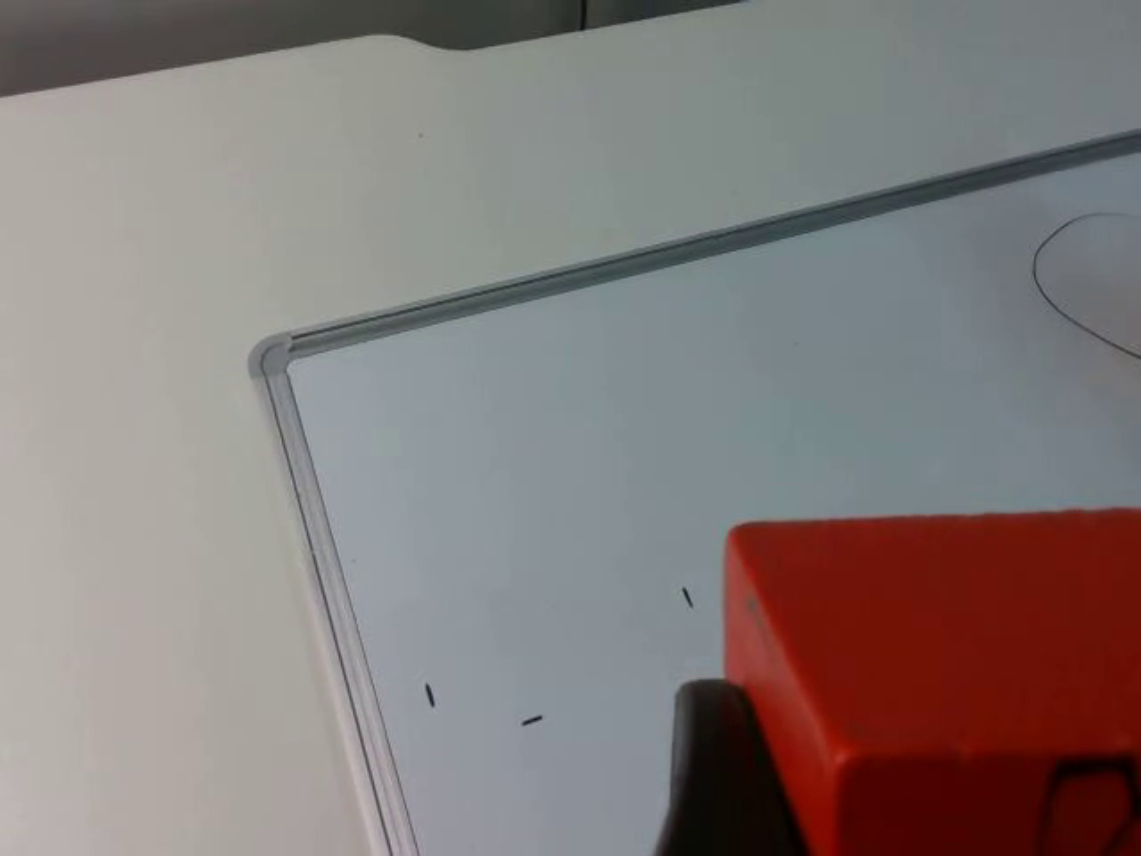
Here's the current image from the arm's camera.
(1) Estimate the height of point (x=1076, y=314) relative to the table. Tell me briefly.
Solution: Relative to the table, the height of point (x=1076, y=314) is 0.0 cm.
